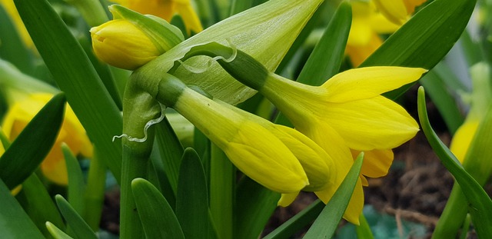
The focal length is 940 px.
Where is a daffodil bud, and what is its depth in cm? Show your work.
Pixel: (237, 137)
Edge pixels: (161, 82), (303, 187)
Apparent size = sqrt((303 - 161)^2 + (187 - 82)^2) = 177 px
Actual size: about 4.3 cm
Depth = focal length * actual size / apparent size = 940 * 4.3 / 177 = 22.8 cm
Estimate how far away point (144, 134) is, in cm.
24.4
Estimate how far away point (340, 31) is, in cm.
30.9
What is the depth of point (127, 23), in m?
0.240
